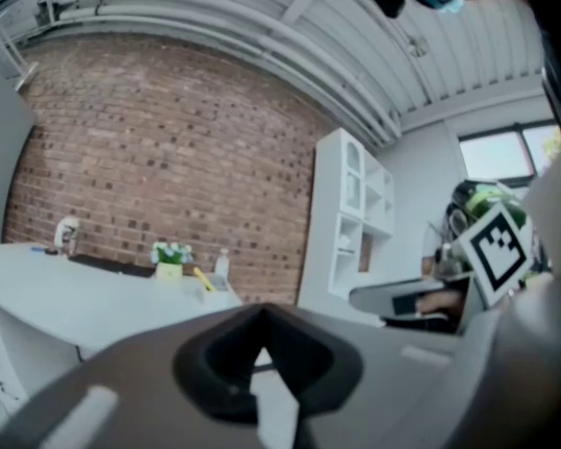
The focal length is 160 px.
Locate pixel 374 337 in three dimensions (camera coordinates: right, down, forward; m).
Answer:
(0.040, 0.045, 0.052)

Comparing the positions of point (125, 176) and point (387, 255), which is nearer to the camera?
point (125, 176)

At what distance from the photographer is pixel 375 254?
5.269 ft

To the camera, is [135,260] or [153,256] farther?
[135,260]

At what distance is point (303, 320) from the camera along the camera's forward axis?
0.269 feet

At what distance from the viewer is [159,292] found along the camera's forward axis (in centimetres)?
44.2

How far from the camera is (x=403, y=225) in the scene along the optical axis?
145.6 centimetres

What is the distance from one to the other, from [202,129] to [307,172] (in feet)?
2.725

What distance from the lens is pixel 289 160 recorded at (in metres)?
1.146

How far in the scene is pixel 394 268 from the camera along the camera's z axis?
1.403 meters

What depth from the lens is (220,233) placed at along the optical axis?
0.848 meters

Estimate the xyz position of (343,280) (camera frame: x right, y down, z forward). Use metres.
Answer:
(0.470, 0.407, 1.090)

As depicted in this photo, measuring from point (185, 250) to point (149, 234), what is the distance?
0.834ft

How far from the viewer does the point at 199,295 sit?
524 mm

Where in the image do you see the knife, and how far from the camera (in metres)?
(204, 279), 0.476 metres

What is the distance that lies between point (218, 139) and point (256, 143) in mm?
266

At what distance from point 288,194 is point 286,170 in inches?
7.13

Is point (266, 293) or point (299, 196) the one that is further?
point (299, 196)
